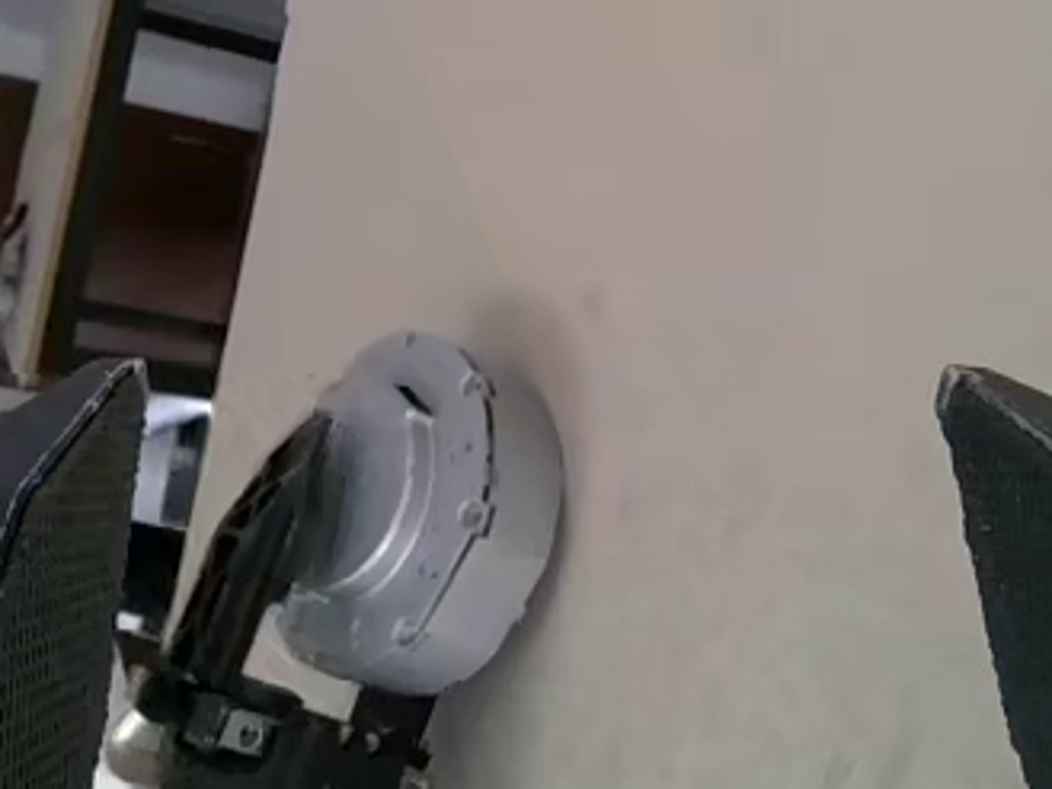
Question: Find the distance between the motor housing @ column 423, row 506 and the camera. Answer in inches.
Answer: 12.1 inches.

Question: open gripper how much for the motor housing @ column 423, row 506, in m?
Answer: 0.065 meters.

